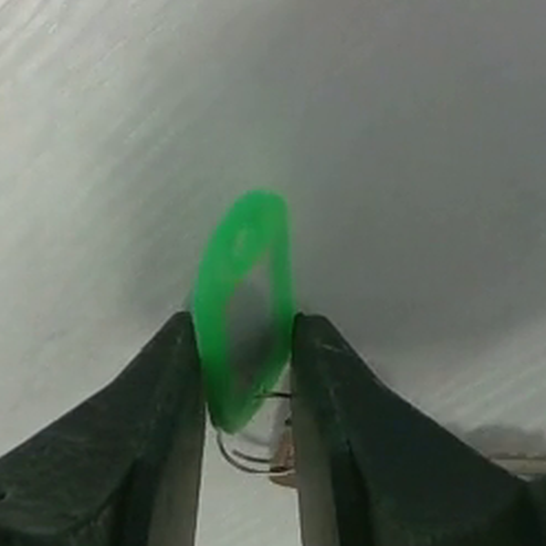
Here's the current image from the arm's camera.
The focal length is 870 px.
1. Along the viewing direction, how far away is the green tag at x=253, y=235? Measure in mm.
139 millimetres
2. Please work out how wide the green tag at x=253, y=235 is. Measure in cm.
1.7 centimetres
